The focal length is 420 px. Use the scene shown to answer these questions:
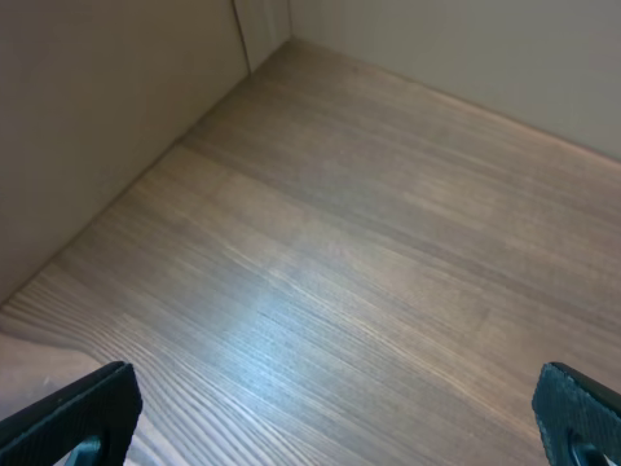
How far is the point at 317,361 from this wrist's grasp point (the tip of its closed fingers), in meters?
0.351

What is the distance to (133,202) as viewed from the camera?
561 millimetres

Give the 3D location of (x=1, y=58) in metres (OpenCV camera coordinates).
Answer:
(-0.272, -0.154, 0.389)

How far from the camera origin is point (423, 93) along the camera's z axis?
24.38 inches

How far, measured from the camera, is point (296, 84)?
65.3cm

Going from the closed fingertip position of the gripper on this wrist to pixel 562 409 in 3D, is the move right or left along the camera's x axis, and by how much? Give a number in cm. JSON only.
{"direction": "right", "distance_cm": 4.5}

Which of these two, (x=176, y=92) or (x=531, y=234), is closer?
(x=531, y=234)

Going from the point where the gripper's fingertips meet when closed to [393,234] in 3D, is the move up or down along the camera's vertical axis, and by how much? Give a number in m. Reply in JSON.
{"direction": "up", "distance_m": 0.032}

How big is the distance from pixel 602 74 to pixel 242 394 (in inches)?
21.17

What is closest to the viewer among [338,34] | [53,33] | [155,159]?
[53,33]

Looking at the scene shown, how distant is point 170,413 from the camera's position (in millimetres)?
421

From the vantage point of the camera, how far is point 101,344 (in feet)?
1.526

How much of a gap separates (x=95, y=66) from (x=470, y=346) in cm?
49.4

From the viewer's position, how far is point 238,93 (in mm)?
653

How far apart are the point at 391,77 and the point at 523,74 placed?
19.6 centimetres

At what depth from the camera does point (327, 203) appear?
1.745ft

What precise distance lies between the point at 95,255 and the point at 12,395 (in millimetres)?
165

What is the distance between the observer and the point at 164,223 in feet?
1.773

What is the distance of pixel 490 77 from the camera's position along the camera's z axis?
0.554m

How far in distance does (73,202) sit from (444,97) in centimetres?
51.6

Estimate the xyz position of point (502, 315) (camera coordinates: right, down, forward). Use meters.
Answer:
(0.207, 0.088, 0.436)

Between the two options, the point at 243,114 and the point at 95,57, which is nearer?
the point at 95,57

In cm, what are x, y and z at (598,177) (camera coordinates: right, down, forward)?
(37.2, -7.1, 51.4)

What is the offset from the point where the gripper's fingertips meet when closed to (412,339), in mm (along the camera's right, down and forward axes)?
(101, 78, 339)

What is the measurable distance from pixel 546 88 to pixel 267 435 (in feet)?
1.725

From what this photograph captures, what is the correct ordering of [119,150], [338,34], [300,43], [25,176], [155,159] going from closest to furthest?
1. [25,176]
2. [119,150]
3. [155,159]
4. [338,34]
5. [300,43]

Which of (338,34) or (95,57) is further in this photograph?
(338,34)
